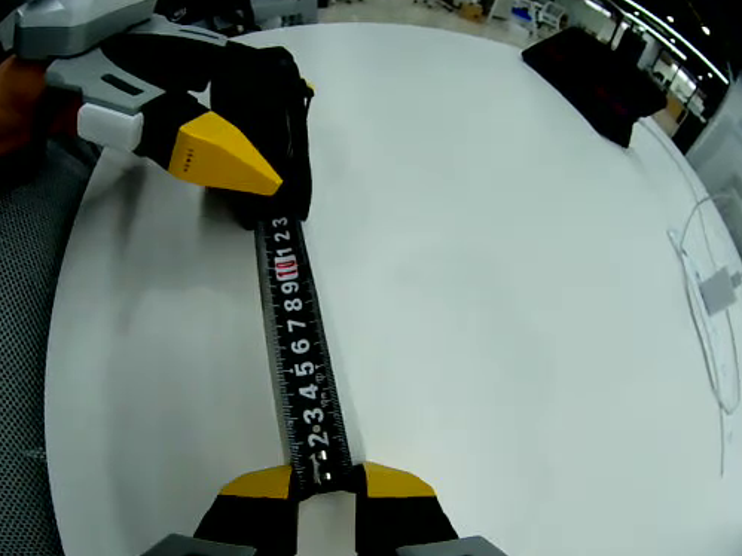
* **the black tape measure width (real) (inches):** 1
